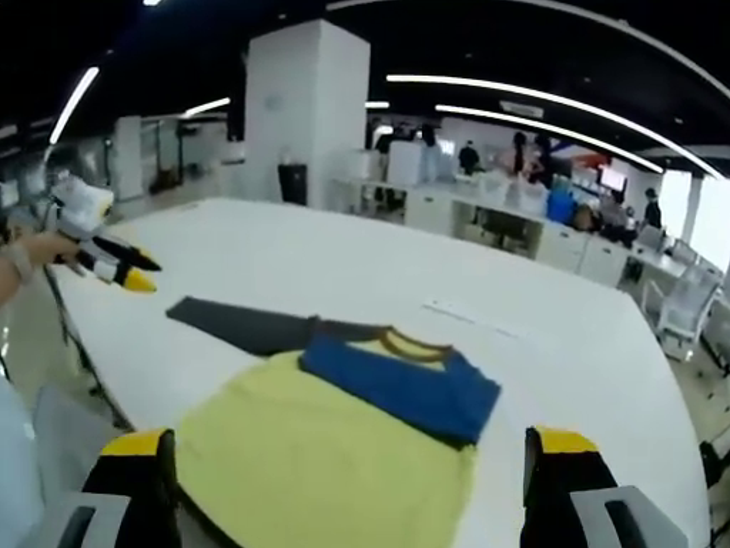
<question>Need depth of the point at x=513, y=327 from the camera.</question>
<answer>Seen from the camera, the point at x=513, y=327 lies at a depth of 0.609 meters.</answer>
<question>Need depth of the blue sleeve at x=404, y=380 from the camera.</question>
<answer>Seen from the camera, the blue sleeve at x=404, y=380 lies at a depth of 0.439 meters.</answer>
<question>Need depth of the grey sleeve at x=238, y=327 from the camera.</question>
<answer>Seen from the camera, the grey sleeve at x=238, y=327 lies at a depth of 0.532 meters.</answer>
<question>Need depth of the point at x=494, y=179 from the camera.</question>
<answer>Seen from the camera, the point at x=494, y=179 lies at a depth of 2.235 meters.</answer>
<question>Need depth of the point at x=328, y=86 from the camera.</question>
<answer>Seen from the camera, the point at x=328, y=86 lies at a depth of 2.698 meters.</answer>
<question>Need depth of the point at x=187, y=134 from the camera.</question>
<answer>Seen from the camera, the point at x=187, y=134 lies at a depth of 4.963 meters.</answer>
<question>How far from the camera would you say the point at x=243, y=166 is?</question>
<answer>The point at x=243, y=166 has a depth from the camera of 3.221 meters.</answer>
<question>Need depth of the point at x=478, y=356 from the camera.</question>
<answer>The point at x=478, y=356 sits 0.511 meters from the camera.</answer>
